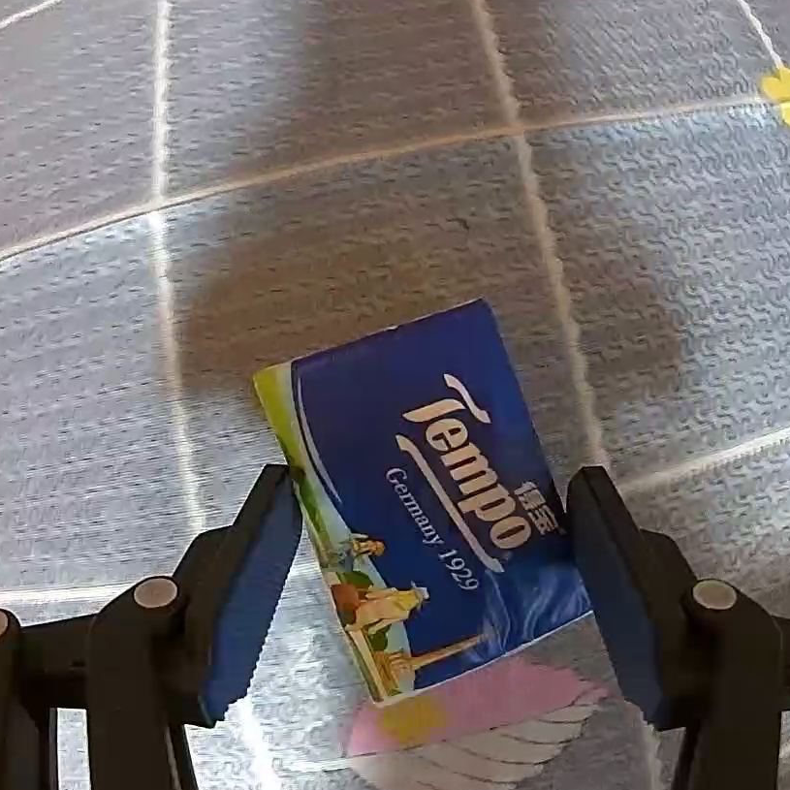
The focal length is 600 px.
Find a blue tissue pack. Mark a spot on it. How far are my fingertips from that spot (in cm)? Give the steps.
Where the fingertips would meet: at (438, 482), depth ≈ 12.9 cm
Blue tissue pack: at (405, 435), depth ≈ 10.9 cm
Forward = object depth − fingertip depth = 10.9 − 12.9 = -2.0 cm
Right of the fingertips ≈ -0.6 cm
Down from the fingertips ≈ -1.5 cm
Total distance = √(forward² + right² + down²) = √((-2.0)² + (-0.6)² + (-1.5)²) = 2.6 cm
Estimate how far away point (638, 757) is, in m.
0.127
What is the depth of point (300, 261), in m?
0.155
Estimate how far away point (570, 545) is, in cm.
10.7
